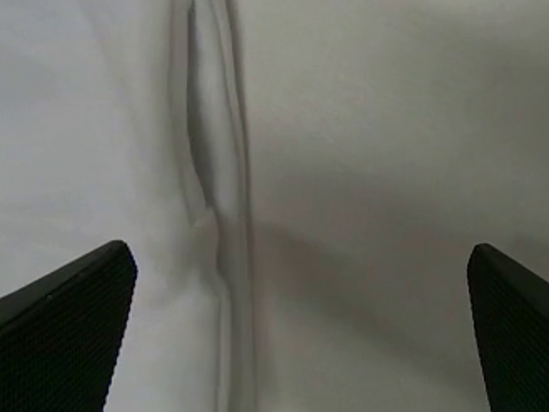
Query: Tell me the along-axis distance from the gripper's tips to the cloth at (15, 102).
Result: Around 6.7cm to go.
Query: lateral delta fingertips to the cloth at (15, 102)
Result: Roughly 9.2cm left.
